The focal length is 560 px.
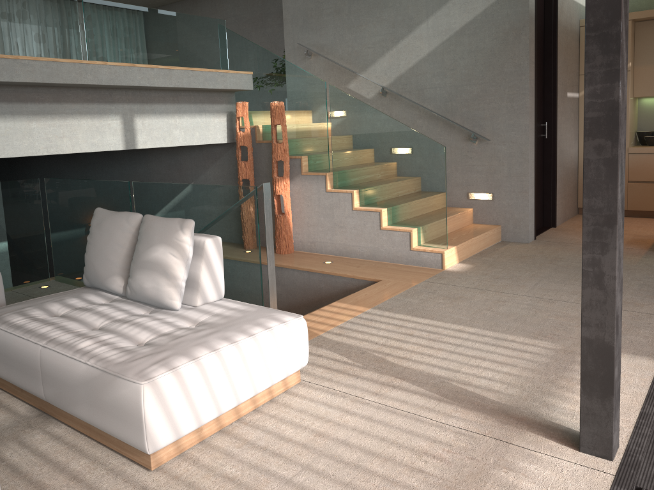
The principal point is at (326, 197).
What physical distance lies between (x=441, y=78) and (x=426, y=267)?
2.36 metres

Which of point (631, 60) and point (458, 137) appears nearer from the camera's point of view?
point (458, 137)

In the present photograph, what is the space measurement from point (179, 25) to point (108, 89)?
104 centimetres

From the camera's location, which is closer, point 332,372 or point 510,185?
point 332,372

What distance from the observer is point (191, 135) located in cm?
597

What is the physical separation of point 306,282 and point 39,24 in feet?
10.5

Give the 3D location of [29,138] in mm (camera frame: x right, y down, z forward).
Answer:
(-2450, -485, 4641)

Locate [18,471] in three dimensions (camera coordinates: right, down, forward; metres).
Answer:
(-1.25, 1.12, 2.29)

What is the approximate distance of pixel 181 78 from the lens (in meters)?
5.48

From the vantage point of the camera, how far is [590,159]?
210 centimetres

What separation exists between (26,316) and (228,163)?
151 inches

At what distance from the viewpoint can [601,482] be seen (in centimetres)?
207

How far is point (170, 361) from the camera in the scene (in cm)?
232

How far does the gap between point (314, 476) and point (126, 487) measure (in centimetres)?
72

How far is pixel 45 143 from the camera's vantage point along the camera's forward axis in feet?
15.6

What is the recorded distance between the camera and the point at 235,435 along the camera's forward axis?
8.18ft

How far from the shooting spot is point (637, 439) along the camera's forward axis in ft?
7.62

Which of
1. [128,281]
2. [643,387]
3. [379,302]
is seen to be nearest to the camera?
[643,387]

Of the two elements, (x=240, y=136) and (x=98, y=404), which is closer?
(x=98, y=404)

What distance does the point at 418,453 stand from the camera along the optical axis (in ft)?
7.53

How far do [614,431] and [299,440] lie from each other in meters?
1.26

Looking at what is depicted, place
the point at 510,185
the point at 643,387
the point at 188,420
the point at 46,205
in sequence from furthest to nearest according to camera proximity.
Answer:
1. the point at 46,205
2. the point at 510,185
3. the point at 643,387
4. the point at 188,420

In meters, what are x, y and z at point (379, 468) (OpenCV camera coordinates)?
(0.20, 1.06, 2.21)
